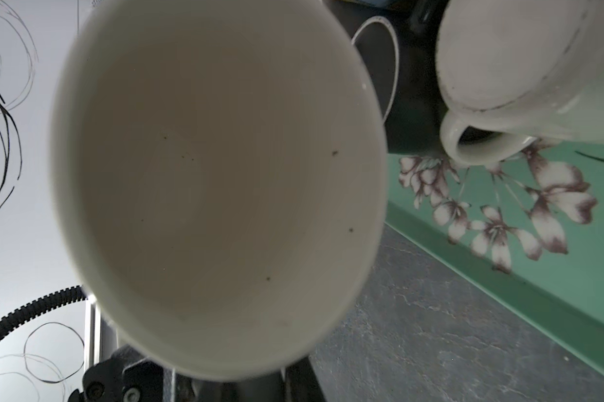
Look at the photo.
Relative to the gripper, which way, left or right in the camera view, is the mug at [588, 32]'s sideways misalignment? right
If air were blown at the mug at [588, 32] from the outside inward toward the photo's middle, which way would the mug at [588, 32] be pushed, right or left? left
